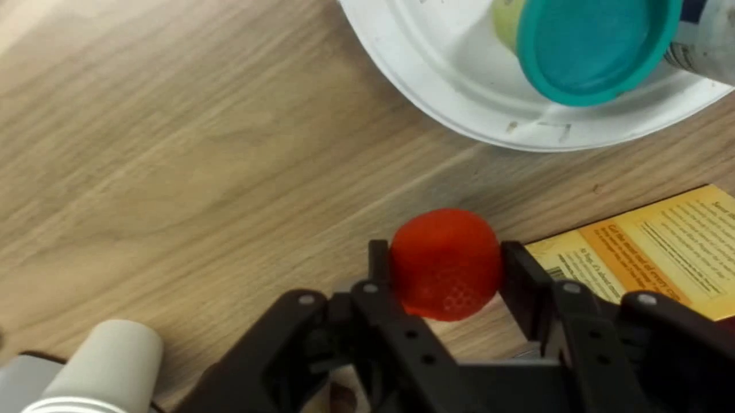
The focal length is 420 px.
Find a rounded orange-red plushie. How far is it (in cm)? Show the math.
Pixel: (445, 265)
Edges: (445, 208), (445, 321)
Apparent size = 321 - 208 = 113 px
Real size ≈ 4.3 cm
Distance from the camera = focal length × real size / apparent size = 420 × 4.3 / 113 = 16.0 cm
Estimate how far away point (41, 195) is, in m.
0.217
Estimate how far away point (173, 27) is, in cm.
17.9
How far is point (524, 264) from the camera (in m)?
0.143
